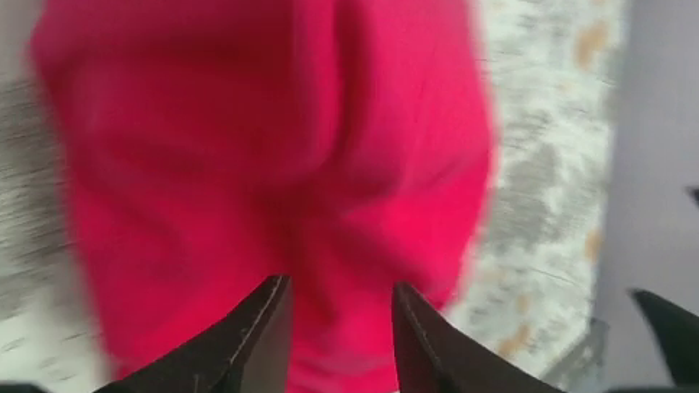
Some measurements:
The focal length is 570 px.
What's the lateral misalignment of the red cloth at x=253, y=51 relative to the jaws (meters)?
0.02 m left.
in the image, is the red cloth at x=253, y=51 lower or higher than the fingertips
Higher.
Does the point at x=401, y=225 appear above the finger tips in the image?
Yes.
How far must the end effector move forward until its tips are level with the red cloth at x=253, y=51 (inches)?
2 in.
